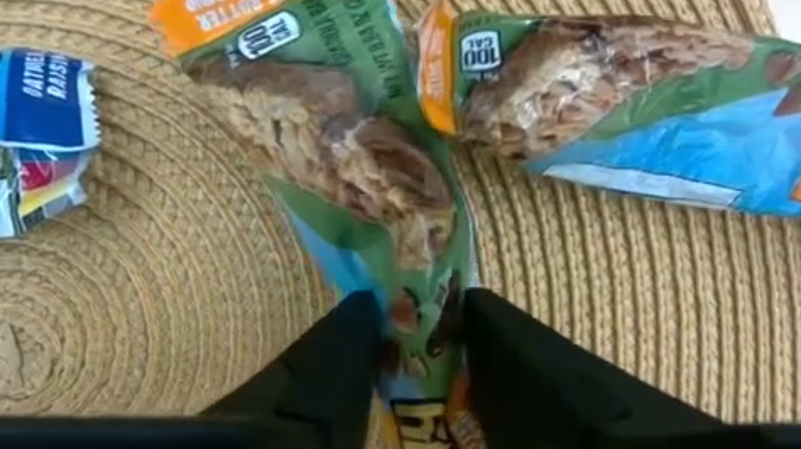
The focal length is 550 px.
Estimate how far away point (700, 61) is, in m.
0.101
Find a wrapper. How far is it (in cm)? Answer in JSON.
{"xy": [683, 113], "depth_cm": 10.4}
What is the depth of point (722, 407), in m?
0.128
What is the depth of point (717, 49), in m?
0.101
